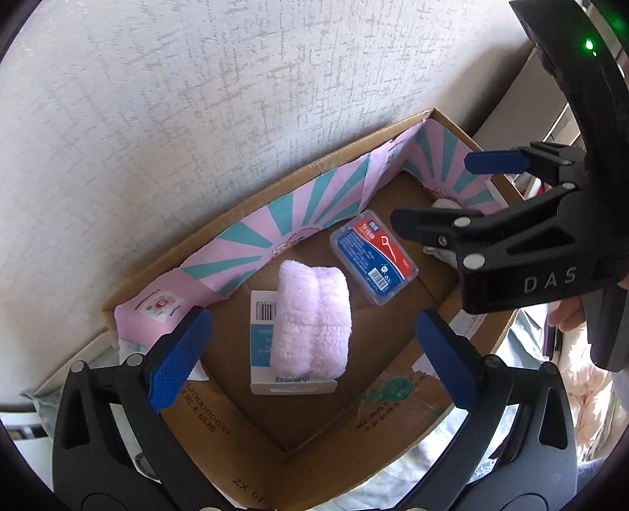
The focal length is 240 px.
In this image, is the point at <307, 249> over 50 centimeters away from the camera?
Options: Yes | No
No

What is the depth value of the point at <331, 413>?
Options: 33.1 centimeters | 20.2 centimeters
20.2 centimeters

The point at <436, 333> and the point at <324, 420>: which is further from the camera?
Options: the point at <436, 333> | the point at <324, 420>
the point at <324, 420>

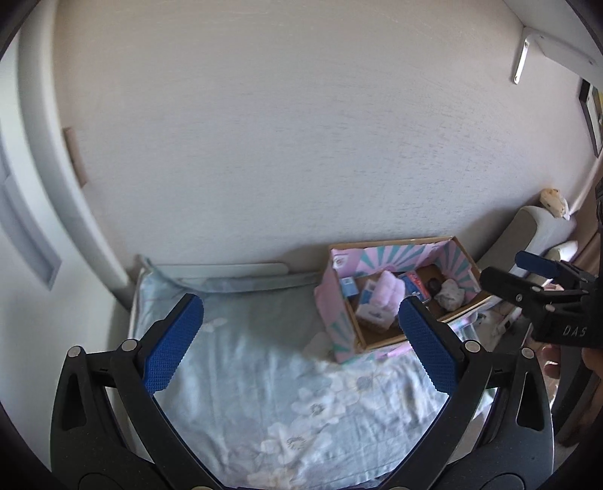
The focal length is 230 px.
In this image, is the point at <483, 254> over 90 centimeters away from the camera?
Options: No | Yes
No

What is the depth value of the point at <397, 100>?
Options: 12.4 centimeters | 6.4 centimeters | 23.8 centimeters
23.8 centimeters

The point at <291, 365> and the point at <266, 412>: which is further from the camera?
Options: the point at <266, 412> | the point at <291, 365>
the point at <291, 365>

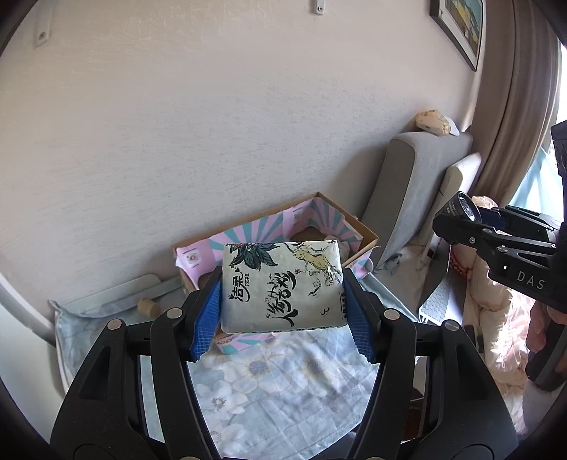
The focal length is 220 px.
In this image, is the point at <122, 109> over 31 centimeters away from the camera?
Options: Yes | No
No

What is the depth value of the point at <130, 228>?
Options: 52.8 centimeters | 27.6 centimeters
27.6 centimeters

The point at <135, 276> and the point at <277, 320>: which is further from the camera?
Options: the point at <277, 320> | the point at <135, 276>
the point at <135, 276>

